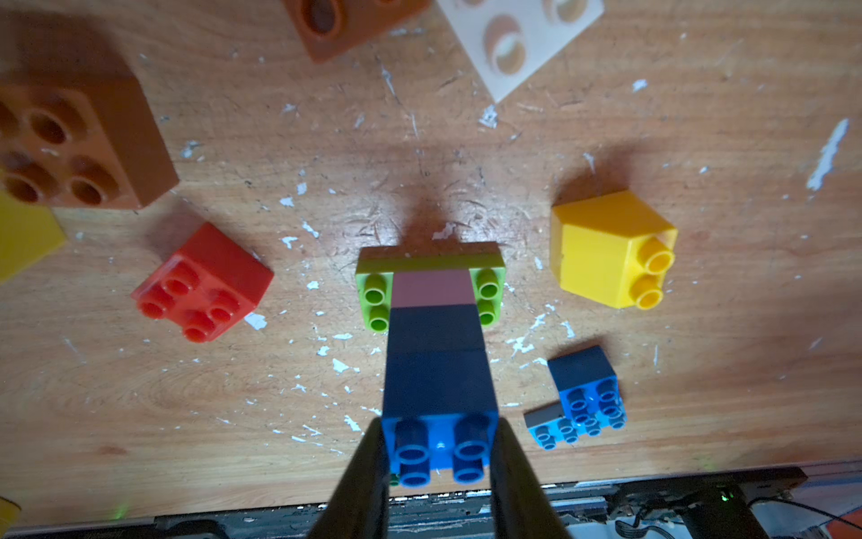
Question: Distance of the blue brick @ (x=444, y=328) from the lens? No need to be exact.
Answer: Looks like 4 inches.

